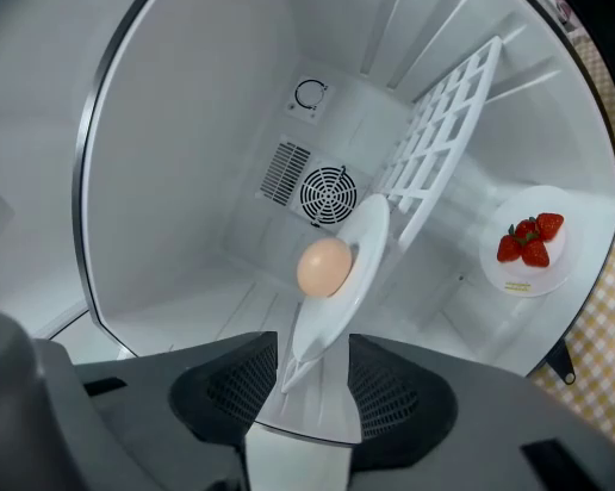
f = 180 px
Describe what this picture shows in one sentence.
A wide-angle view from a gripper shows a white plate with an egg held between its dark fingers inside a white fridge-like compartment, with a plate of strawberries off to the right.

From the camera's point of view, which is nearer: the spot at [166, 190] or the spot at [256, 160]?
the spot at [166, 190]

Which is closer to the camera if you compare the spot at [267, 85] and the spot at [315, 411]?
the spot at [315, 411]

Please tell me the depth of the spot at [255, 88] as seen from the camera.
16.2 centimetres

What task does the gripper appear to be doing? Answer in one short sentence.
It seems to be moving a plate with an egg into or out of a small fridge.

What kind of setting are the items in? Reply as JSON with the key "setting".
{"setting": "inside of a small white fridge-like compartment"}

